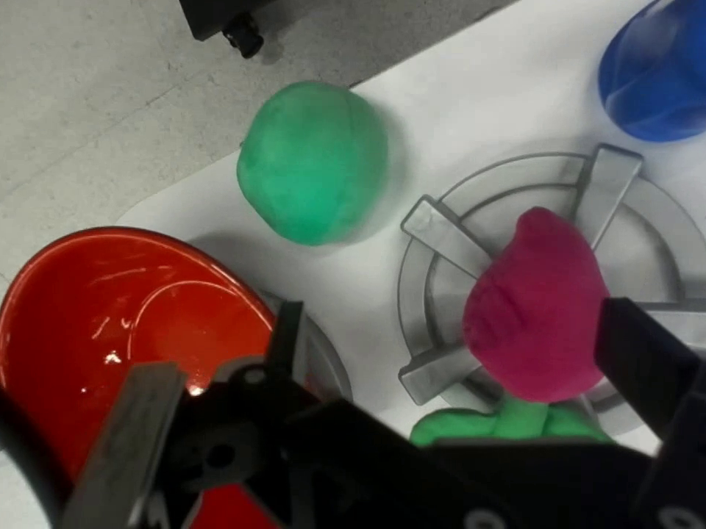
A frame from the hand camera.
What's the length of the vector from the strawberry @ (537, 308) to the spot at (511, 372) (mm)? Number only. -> 27
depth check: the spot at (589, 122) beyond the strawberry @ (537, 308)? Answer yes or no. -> yes
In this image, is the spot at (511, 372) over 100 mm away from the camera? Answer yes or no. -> yes
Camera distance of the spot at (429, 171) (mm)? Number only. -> 247
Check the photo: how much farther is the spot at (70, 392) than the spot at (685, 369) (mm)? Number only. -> 153
